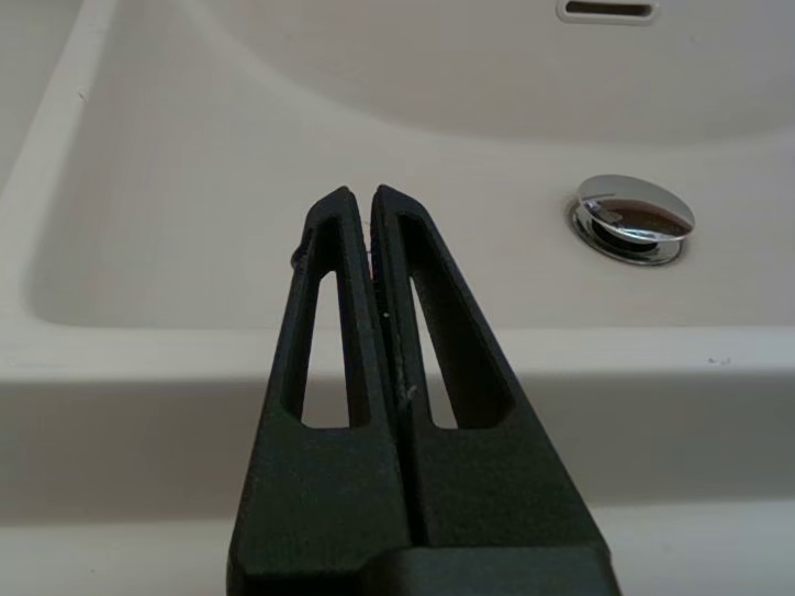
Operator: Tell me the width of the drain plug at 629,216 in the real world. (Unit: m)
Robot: 0.061 m
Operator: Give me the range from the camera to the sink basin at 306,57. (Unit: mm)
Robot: 436 mm
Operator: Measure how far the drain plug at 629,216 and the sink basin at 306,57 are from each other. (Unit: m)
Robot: 0.210 m
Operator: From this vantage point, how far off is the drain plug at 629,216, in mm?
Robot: 400 mm
